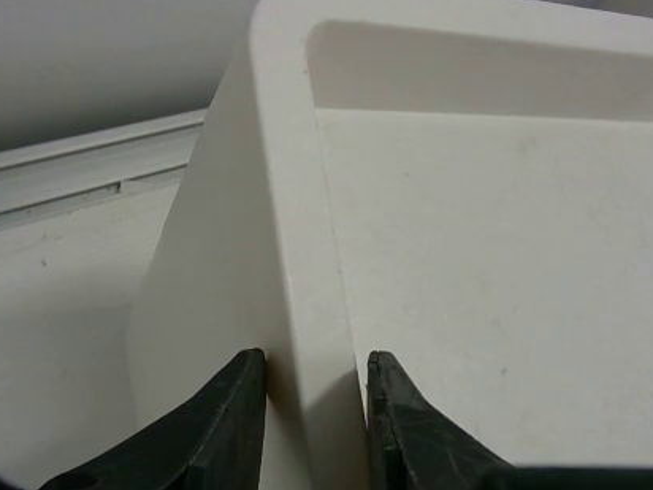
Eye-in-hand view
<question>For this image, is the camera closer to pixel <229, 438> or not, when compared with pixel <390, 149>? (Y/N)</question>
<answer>Y</answer>
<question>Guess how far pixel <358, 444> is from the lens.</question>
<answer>Maybe 12.7 centimeters.</answer>
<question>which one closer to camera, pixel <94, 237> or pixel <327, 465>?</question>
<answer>Looks like pixel <327, 465>.</answer>
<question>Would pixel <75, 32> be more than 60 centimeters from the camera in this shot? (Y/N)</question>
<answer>N</answer>
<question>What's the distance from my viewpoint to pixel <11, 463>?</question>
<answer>31.9 centimeters, roughly.</answer>
